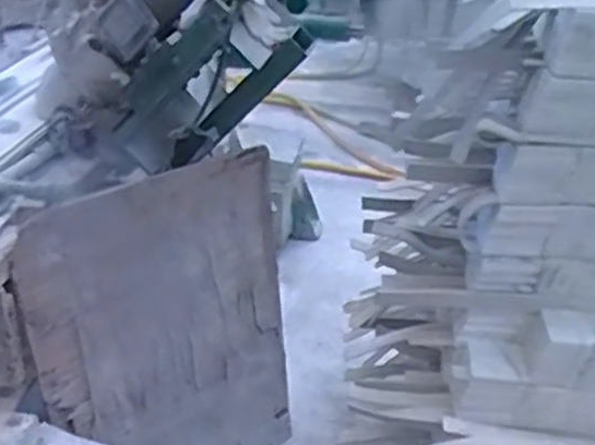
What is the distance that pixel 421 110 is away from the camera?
5.446ft

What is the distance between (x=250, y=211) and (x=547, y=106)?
24.45 inches

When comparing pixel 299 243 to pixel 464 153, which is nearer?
pixel 464 153

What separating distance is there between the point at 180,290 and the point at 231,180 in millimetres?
246

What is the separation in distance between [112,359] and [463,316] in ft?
2.26

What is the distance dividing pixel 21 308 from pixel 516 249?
88.4 cm

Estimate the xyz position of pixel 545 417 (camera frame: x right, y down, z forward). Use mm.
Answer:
(446, 351, 1380)

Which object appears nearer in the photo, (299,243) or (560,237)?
(560,237)

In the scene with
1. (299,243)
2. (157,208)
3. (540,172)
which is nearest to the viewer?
(540,172)

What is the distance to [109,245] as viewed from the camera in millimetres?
1427

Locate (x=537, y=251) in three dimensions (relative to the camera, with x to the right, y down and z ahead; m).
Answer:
(0.424, 0.052, 1.368)

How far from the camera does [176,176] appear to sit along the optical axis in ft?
4.84

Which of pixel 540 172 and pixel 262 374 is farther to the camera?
pixel 262 374

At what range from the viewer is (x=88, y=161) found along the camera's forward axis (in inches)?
67.87

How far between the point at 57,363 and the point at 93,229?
25.8 centimetres

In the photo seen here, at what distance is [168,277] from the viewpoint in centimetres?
152.9

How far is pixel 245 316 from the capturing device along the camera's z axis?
166.6cm

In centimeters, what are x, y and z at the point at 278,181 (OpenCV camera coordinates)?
(-6.1, -13.3, 252.7)

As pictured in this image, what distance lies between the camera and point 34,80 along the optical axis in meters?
2.01

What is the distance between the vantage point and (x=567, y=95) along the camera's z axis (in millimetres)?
1248

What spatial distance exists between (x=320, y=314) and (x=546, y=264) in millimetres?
1146

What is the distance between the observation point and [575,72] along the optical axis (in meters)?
1.23

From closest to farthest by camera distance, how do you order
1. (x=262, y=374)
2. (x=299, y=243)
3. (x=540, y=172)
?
(x=540, y=172), (x=262, y=374), (x=299, y=243)
